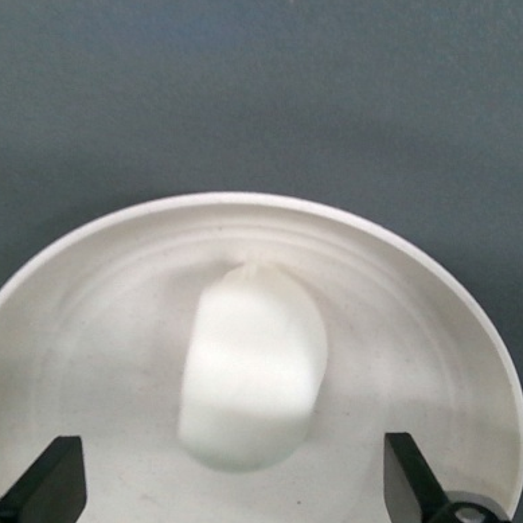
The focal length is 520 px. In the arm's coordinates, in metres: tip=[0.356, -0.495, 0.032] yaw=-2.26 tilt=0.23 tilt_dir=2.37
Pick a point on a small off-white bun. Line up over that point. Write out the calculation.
Small off-white bun: at (252, 373)
Going straight down, the gripper lands at: (241, 420)
Offset right in the picture: about 0.005 m
Offset up in the picture: about 0.019 m
Picture right, in the arm's axes = (cos(yaw), sin(yaw)) = (cos(-2.26), sin(-2.26)) = (-0.636, -0.772)
Picture up, in the arm's axes = (-sin(yaw), cos(yaw)) = (0.772, -0.636)
Move = offset right * picture right + offset up * picture up = 0.005 * (-0.636, -0.772) + 0.019 * (0.772, -0.636) = (0.011, -0.016) m
Target = tip + move = (0.356, -0.495) + (0.011, -0.016) = (0.367, -0.511) m
Length of the move = sqrt(0.011^2 + (-0.016)^2) = 0.019 m
Lined up already (within 0.02 m)? 0.019 < 0.02, so yes
